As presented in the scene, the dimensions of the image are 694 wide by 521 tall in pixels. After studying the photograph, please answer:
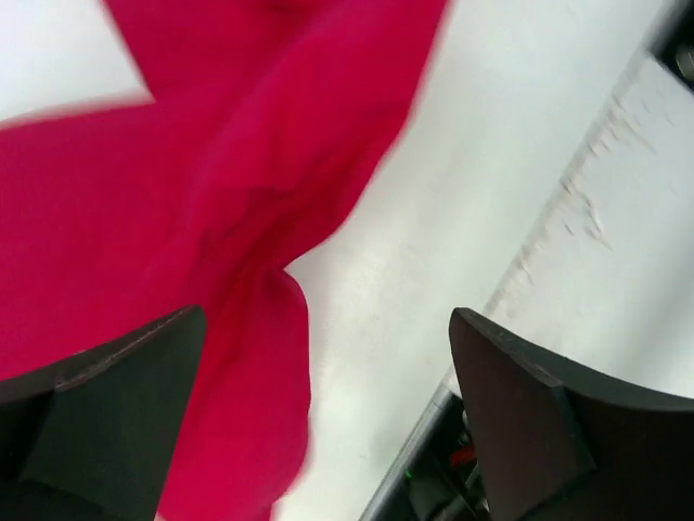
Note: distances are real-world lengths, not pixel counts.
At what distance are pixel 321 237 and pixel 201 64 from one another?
0.18 meters

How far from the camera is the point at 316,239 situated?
15.79 inches

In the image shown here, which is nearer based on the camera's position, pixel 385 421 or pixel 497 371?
pixel 497 371

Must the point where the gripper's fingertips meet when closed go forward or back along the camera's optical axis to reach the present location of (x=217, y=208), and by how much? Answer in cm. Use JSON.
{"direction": "forward", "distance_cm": 19.7}

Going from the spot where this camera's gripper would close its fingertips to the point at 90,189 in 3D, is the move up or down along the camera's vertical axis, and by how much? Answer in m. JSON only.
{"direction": "up", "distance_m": 0.078}

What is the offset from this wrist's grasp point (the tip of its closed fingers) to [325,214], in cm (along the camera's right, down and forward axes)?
(-1.0, -6.7, 24.9)

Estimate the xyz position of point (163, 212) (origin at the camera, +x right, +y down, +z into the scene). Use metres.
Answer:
(-0.145, -0.045, 0.342)

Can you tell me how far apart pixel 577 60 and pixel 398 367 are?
365 mm

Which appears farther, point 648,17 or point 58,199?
point 648,17

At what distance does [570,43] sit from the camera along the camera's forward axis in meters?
0.43

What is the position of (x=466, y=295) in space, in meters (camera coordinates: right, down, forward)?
(0.129, 0.029, 0.439)

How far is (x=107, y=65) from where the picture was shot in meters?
0.37

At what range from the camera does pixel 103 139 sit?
33.4 centimetres

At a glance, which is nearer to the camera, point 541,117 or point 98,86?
point 98,86

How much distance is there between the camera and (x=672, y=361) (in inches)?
18.95

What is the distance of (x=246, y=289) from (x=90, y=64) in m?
0.24

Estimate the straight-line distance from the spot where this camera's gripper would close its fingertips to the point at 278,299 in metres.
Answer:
0.25

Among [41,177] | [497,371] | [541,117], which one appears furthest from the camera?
[541,117]

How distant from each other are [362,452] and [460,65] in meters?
0.40

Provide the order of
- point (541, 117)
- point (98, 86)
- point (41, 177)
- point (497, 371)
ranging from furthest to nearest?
point (541, 117), point (98, 86), point (41, 177), point (497, 371)

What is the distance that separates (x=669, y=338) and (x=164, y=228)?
54.7 centimetres

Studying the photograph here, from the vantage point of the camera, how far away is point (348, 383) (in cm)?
43.0

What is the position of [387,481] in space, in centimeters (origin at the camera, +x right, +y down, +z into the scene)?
(4.8, 22.6, 44.6)

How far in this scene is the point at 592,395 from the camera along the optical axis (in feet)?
0.23

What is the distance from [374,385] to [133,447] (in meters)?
0.35

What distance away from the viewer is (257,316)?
0.39 meters

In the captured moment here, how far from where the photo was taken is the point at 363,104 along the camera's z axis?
0.38 m
